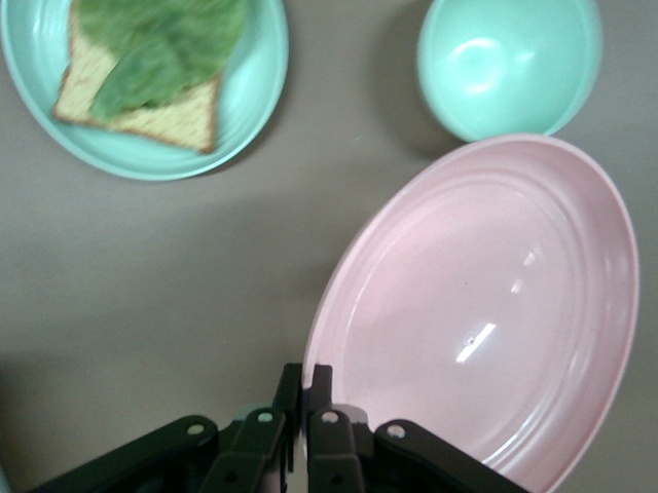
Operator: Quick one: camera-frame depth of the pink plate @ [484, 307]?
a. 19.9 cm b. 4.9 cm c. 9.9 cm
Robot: a
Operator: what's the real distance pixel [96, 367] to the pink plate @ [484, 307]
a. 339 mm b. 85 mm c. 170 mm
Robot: a
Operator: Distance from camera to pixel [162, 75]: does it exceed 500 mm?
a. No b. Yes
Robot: a
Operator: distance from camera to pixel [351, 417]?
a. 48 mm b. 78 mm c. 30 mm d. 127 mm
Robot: d
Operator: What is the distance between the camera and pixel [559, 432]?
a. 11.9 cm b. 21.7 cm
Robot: b
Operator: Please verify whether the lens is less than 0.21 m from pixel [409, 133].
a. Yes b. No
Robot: b
